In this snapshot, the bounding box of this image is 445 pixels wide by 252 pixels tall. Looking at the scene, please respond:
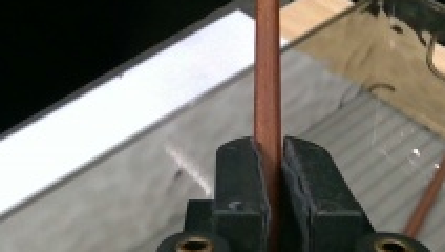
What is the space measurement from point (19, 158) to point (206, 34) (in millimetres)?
180

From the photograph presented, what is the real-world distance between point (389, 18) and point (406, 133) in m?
0.07

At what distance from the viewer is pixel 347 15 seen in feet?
0.88

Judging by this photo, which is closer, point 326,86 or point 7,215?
point 7,215

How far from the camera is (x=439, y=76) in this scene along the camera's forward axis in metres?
0.28

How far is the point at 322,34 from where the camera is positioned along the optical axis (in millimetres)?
263

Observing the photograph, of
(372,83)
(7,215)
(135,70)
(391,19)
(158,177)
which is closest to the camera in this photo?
(7,215)

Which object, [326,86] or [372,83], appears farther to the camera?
[372,83]

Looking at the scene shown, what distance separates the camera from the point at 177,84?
35.6 centimetres

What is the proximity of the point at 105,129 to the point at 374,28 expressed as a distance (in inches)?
7.80

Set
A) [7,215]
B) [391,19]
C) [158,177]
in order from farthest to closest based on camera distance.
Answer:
1. [391,19]
2. [158,177]
3. [7,215]

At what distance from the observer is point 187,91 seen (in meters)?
0.35

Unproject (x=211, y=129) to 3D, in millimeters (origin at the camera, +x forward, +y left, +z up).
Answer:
(249, 6, -2)

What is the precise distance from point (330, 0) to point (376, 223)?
0.25m

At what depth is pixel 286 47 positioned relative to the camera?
25.4cm

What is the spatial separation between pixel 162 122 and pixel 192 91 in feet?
0.41

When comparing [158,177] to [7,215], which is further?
[158,177]

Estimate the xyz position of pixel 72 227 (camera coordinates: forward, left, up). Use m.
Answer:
(0.226, 0.075, -0.051)

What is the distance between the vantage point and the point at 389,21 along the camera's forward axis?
0.28 meters

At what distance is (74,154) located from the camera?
324 mm

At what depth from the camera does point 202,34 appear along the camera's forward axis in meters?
0.40

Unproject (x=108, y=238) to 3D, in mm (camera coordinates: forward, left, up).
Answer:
(246, 62, -61)

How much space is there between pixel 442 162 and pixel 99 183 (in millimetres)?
193
